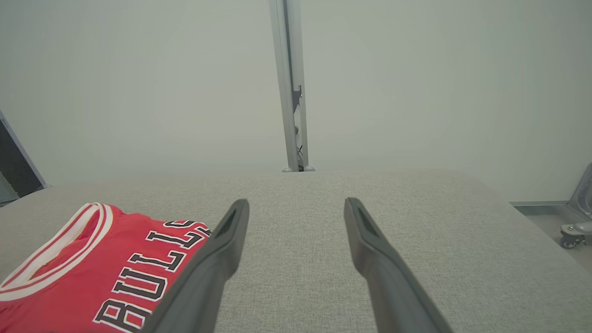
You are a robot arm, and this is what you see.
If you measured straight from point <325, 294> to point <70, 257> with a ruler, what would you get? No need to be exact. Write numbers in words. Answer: thirty centimetres
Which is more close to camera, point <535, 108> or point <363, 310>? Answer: point <363, 310>
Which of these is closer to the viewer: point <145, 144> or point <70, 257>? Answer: point <70, 257>
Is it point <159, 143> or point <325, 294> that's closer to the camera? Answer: point <325, 294>
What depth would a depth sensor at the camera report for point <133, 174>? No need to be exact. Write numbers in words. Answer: eighty-four centimetres
